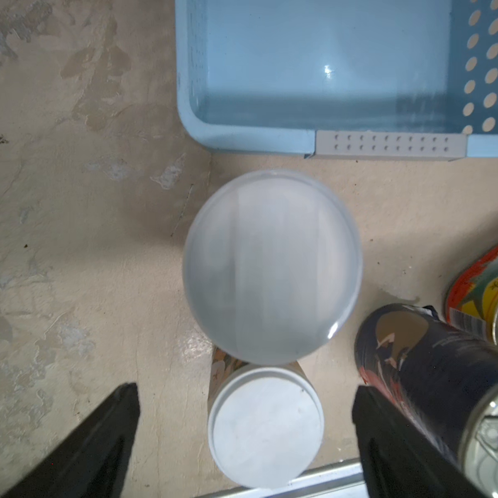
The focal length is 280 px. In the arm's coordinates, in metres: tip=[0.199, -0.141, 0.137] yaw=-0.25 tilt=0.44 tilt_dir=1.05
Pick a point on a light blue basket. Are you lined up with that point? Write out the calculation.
Light blue basket: at (330, 78)
Spot straight below the gripper: (233, 304)
Error right in the image ≈ 0.074 m
Error up in the image ≈ 0.161 m
Image right, in the arm's axes = (cos(yaw), sin(yaw)) = (cos(-0.25), sin(-0.25)) = (0.969, -0.247)
Image up, in the arm's axes = (-sin(yaw), cos(yaw)) = (0.247, 0.969)
Move = error right · image right + error up · image up = 0.074 · (0.969, -0.247) + 0.161 · (0.247, 0.969) = (0.111, 0.138) m
New position = tip + move = (0.199, -0.141) + (0.111, 0.138) = (0.310, -0.003) m
Distance to move = √(0.111² + 0.138²) = 0.177 m
Lined up (within 0.02 m)? 0.177 ≥ 0.02, so no
